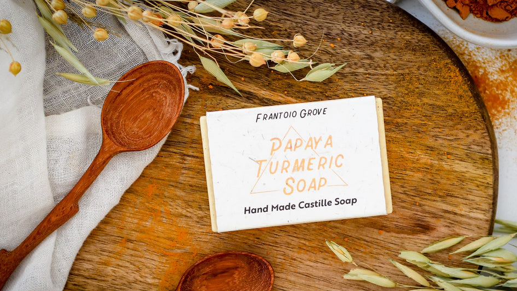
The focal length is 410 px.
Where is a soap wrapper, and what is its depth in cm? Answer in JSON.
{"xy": [296, 163], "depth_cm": 18.8}
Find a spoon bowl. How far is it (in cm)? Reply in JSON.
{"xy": [225, 287], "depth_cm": 19.7}
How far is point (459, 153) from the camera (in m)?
0.196
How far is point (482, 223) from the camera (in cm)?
19.7
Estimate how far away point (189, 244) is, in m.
0.197
